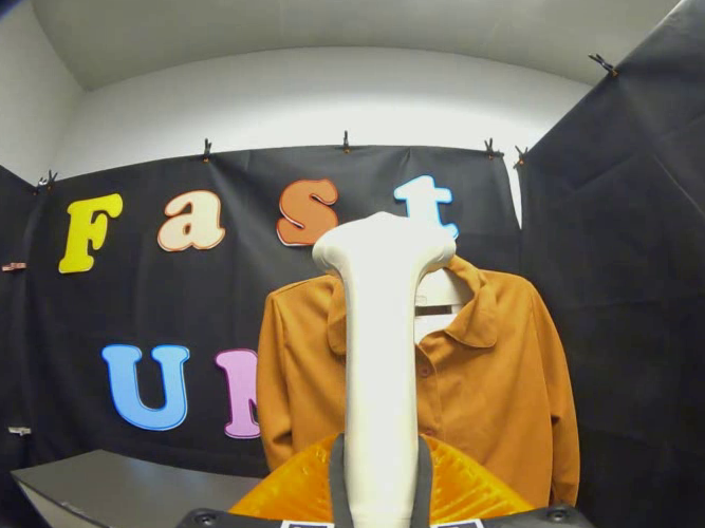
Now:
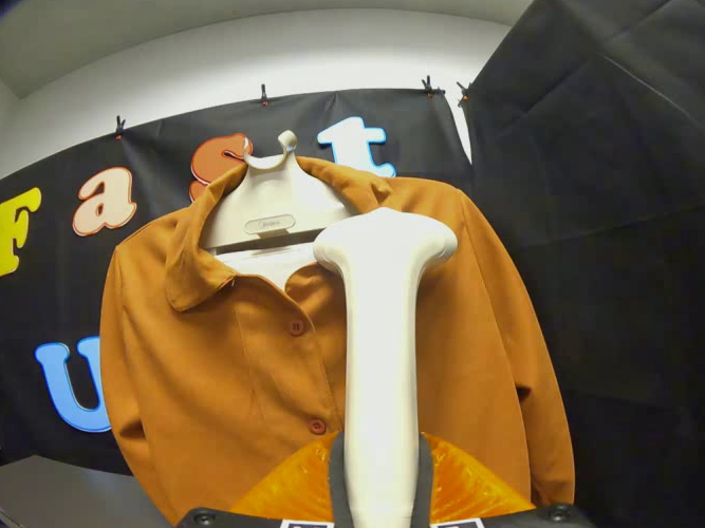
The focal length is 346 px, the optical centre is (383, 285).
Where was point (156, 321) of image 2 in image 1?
[317, 359]
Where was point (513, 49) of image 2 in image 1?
[572, 128]
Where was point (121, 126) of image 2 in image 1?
[208, 149]
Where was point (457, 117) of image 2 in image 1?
[512, 181]
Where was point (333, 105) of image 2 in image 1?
[408, 160]
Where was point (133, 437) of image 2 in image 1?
[281, 445]
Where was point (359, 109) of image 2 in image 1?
[430, 167]
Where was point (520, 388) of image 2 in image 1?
[553, 417]
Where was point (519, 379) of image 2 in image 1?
[553, 410]
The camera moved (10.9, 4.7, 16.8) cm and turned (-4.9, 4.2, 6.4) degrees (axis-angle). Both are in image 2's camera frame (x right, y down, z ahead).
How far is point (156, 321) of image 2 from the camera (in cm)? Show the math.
In image 1: (317, 359)
Lens distortion: too large to triangulate
Depth by eye ~ 28.0 cm
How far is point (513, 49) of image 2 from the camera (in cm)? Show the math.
In image 1: (572, 128)
Lens distortion: too large to triangulate
Depth by eye ~ 69.9 cm
